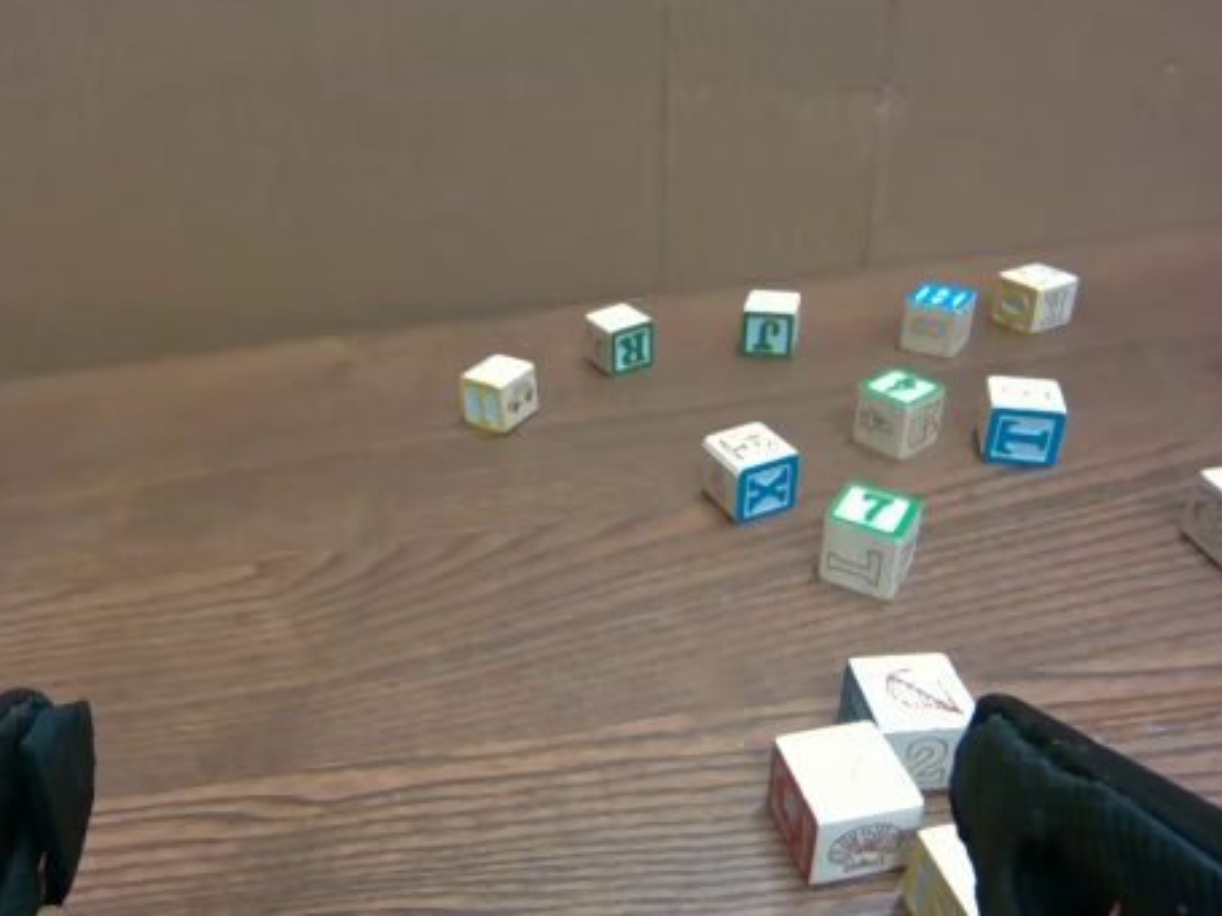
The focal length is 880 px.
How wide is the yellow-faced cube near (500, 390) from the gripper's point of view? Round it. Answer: Roughly 4 centimetres
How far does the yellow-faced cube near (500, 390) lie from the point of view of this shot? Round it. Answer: Roughly 46 centimetres
